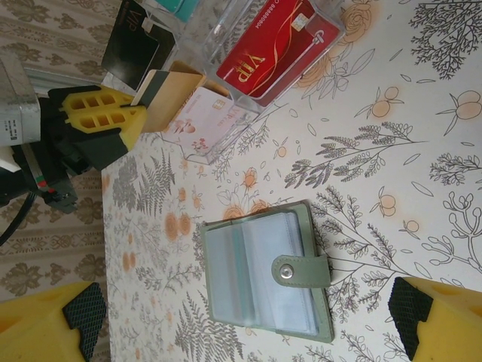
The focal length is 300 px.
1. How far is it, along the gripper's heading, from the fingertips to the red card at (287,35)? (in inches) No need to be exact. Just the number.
7
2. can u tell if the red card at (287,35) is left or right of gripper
right
